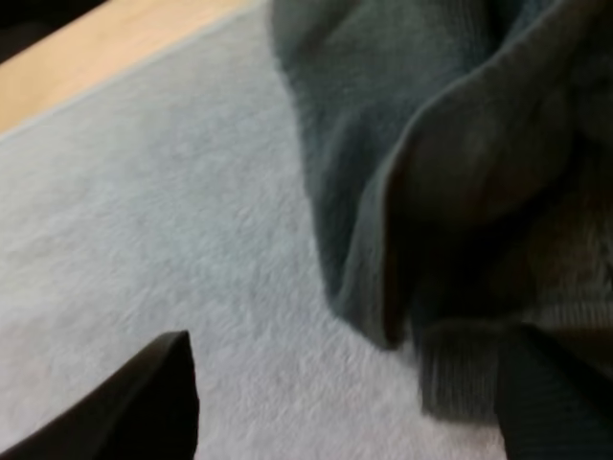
depth check: point (3, 158) vs point (242, 196), which is farther Answer: point (3, 158)
Determine whether point (6, 252) is located at a distance greater than 0.7 meters from the camera. Return a boolean. Answer: false
How far is point (174, 353) from me, looking through this camera? No need to be exact. Answer: 0.09 meters
How far does point (1, 187) lie from the point of view of this shot? No need to be exact. Answer: 0.32 meters
How far away from the viewer does point (218, 368) sit? No need to be exact. Answer: 0.23 meters
Point (7, 83) is how far from the camera? No need to be exact. Answer: 0.33 meters
